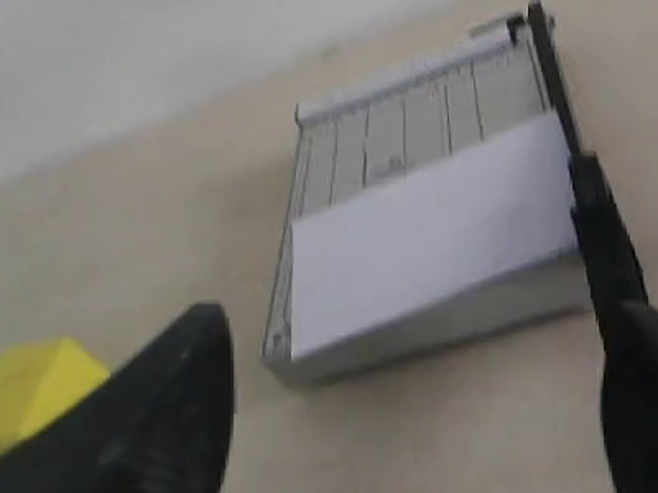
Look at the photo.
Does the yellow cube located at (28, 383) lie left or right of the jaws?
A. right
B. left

B

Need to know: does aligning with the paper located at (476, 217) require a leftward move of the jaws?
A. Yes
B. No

B

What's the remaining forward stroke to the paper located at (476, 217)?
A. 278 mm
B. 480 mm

A

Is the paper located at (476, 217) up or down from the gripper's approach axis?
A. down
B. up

A

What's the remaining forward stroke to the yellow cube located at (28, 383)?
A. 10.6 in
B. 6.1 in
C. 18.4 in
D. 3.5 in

A

